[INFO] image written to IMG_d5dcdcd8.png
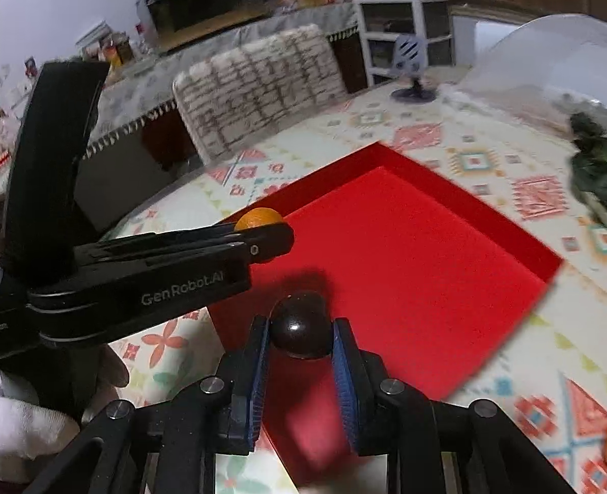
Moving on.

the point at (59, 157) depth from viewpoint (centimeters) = 7.6
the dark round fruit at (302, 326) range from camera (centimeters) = 11.7
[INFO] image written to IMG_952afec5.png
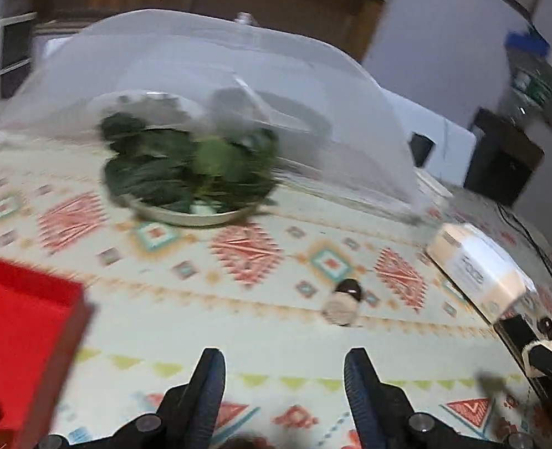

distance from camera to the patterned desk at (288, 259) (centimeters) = 34.5
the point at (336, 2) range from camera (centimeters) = 125.0
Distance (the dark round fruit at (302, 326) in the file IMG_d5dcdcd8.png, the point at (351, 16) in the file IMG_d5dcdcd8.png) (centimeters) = 166.7
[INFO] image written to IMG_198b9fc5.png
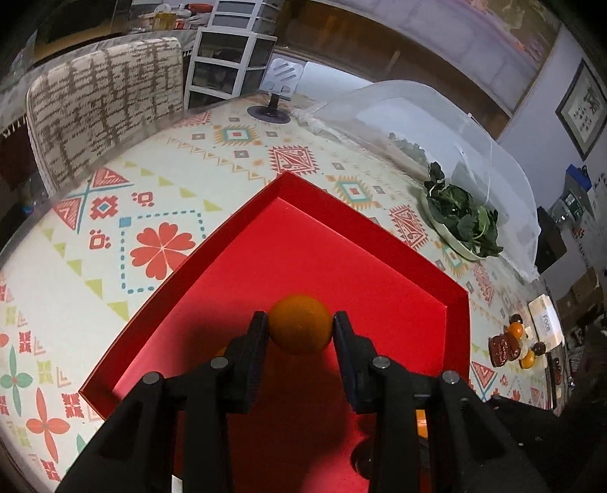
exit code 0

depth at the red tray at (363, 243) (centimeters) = 22.4
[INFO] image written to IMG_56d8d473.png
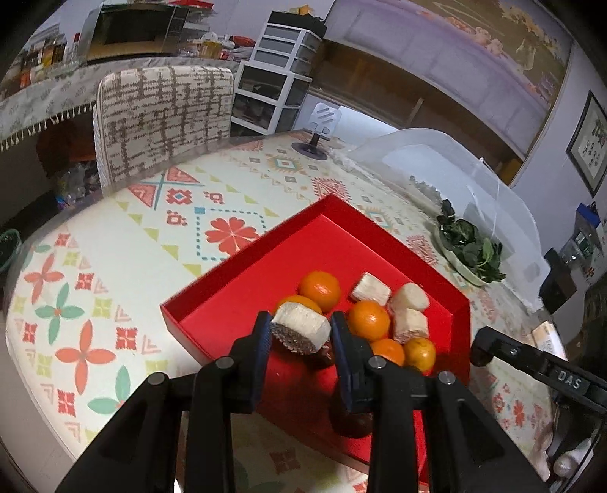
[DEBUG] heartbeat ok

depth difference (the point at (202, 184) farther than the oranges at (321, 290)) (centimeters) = 8.5
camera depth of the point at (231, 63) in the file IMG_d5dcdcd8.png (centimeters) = 56.5
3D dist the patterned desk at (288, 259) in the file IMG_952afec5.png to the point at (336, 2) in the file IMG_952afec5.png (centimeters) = 138.6
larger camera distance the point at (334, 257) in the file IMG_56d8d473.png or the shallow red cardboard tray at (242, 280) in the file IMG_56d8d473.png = point at (334, 257) in the file IMG_56d8d473.png
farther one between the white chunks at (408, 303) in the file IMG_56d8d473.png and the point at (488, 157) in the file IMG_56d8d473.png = point at (488, 157) in the file IMG_56d8d473.png
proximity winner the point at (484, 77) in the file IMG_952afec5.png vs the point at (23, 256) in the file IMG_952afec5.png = point at (23, 256) in the file IMG_952afec5.png
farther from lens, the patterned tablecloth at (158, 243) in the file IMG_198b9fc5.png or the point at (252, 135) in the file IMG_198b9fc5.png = point at (252, 135) in the file IMG_198b9fc5.png
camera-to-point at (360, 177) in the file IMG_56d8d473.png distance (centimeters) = 46.1
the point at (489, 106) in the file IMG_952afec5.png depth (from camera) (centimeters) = 144.3
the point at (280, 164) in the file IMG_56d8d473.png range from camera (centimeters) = 37.1
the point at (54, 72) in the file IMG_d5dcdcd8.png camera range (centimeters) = 6.7
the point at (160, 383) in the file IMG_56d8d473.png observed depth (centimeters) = 6.3
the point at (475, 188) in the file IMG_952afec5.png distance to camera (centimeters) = 140.3
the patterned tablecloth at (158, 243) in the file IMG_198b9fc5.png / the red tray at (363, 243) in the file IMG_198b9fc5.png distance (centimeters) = 18.5
